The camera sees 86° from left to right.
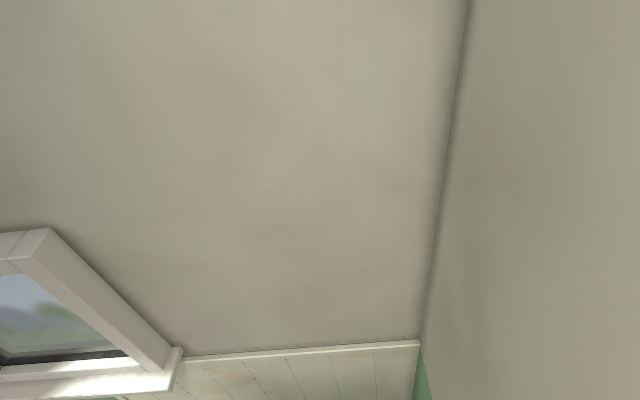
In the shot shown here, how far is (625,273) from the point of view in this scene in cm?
22.7

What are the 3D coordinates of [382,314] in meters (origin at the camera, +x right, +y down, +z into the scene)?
(0.177, 0.324, 0.976)

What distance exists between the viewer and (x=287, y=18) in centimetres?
44.1

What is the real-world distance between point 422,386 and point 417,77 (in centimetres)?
103.7

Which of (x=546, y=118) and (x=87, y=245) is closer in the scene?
(x=546, y=118)

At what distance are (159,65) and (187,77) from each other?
38 mm

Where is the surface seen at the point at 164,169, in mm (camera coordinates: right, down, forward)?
(-273, -54, 606)

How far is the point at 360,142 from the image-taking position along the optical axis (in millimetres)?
574

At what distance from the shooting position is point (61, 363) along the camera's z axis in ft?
3.428

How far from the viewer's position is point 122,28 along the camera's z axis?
44.6 cm

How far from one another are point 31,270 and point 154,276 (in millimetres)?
232

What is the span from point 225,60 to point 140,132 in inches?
7.66

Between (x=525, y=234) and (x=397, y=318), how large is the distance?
71.2 centimetres

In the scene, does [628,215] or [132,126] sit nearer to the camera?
[628,215]

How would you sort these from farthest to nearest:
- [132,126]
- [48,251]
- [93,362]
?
[93,362]
[48,251]
[132,126]

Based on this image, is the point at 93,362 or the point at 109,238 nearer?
the point at 109,238

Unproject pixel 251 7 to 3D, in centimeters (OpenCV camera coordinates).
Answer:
(-8.6, -24.1, 43.2)

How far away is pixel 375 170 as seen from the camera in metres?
0.615

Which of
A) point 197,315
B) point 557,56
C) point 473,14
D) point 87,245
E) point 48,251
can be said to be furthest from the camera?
point 197,315

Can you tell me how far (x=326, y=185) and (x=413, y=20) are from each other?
302mm

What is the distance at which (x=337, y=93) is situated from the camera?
0.513m

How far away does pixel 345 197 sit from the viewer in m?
0.660

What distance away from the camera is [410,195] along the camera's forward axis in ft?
2.162
